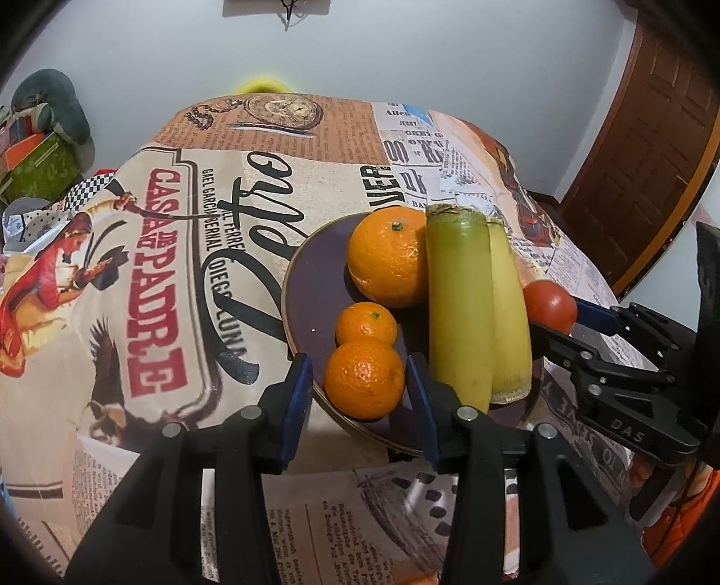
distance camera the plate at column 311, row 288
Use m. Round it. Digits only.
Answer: 0.17
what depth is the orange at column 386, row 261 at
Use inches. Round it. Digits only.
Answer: 6
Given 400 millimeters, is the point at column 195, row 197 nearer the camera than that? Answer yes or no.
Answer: Yes.
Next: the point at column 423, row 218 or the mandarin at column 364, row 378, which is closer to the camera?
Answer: mandarin at column 364, row 378
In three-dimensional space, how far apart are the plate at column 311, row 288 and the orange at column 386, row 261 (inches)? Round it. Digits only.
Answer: 2
